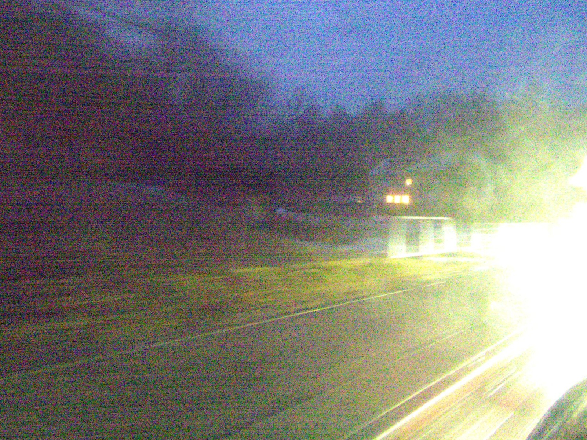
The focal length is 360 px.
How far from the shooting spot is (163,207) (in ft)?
37.1

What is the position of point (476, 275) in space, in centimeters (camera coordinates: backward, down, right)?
(-836, 119, 411)

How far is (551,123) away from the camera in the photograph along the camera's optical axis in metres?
69.8

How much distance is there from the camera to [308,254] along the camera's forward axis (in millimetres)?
8366

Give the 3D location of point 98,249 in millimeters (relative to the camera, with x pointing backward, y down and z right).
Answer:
(-6392, 504, -3491)

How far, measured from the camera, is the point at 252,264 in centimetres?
690

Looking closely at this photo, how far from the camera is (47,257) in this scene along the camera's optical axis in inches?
217

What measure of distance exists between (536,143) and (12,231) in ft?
271

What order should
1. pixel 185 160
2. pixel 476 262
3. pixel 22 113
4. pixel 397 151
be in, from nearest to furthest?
pixel 22 113, pixel 476 262, pixel 185 160, pixel 397 151

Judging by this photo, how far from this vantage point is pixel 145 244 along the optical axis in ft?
23.6

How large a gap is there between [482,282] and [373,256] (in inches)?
90.8

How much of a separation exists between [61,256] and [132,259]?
1035 mm

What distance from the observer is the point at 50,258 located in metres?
5.40

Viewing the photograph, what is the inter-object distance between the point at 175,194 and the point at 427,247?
9.99 metres

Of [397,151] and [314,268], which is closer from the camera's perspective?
[314,268]

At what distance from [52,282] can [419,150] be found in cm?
2938

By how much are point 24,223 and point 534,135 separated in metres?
83.5

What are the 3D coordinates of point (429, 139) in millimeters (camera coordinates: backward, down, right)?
(-30945, -6545, 11380)

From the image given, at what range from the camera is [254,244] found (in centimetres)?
901

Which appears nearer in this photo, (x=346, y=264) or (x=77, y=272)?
(x=77, y=272)

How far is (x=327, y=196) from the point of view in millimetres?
35255

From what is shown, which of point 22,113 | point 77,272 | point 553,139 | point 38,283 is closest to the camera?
point 38,283

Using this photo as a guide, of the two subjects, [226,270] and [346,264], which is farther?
[346,264]
